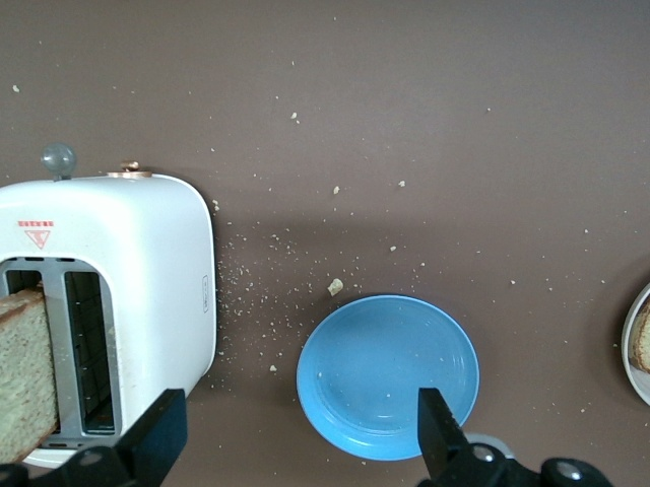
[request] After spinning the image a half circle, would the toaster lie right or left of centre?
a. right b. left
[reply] a
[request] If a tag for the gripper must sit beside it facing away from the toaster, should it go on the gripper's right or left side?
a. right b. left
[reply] a
